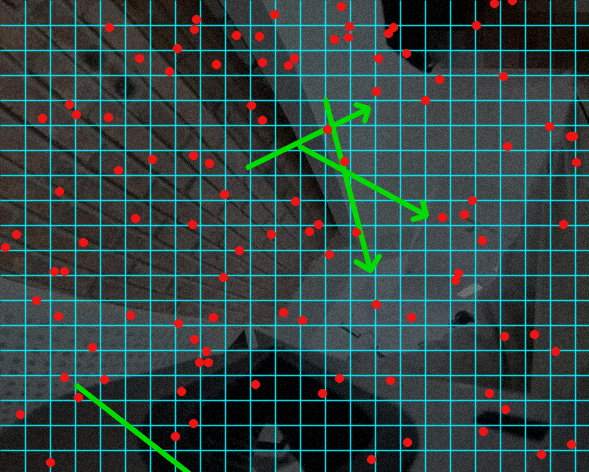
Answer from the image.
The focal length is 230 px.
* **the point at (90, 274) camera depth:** 350 millimeters.
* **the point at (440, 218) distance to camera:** 3368 millimeters.
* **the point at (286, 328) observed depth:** 1110 millimeters.
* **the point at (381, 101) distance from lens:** 735 millimeters.
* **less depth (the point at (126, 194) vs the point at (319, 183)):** The point at (126, 194).
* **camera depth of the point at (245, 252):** 712 millimeters.
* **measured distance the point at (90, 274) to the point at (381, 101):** 985 millimeters.
